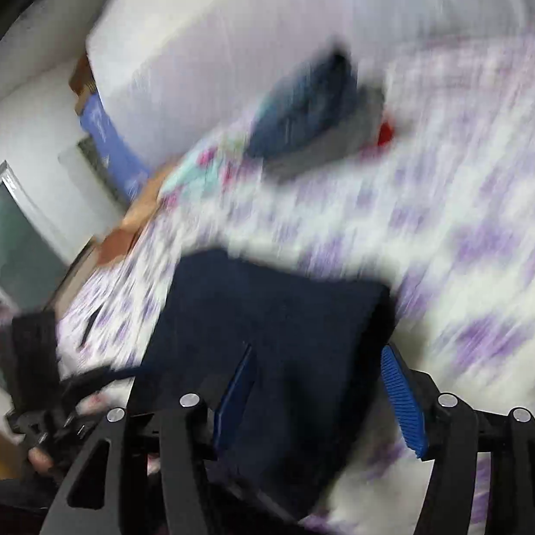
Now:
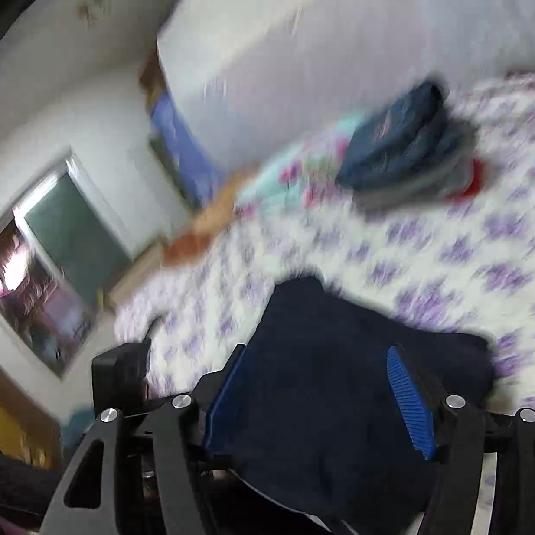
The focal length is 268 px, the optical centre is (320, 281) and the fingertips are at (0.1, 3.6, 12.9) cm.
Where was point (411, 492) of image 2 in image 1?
[332, 451]
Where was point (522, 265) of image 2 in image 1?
[430, 204]
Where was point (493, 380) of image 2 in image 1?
[396, 320]
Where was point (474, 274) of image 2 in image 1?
[379, 220]
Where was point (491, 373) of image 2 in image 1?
[394, 312]
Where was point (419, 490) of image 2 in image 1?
[337, 447]
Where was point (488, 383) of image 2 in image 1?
[391, 324]
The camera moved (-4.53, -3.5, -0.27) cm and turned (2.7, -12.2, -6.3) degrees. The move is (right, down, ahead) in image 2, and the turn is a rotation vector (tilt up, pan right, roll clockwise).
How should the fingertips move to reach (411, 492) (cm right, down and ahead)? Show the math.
Same point in image 1: (332, 451)
Lens distortion: too large to triangulate
Depth ≈ 12.9 cm
Right of the camera ≈ 6.1 cm
Down from the camera ≈ 14.0 cm
Offset = (right, down, depth) - fingertips = (6.1, 14.0, 12.9) - (0.1, 3.6, 12.9) = (6.0, 10.4, 0.0) cm
Between the fingers? no
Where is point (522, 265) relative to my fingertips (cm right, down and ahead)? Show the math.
Same point in image 1: (430, 204)
Lens distortion: too large to triangulate
Depth ≈ 22.6 cm
Right of the camera ≈ 21.6 cm
Down from the camera ≈ -1.7 cm
Offset = (right, down, depth) - fingertips = (21.6, -1.7, 22.6) - (0.1, 3.6, 12.9) = (21.5, -5.3, 9.7) cm
Between the fingers? no
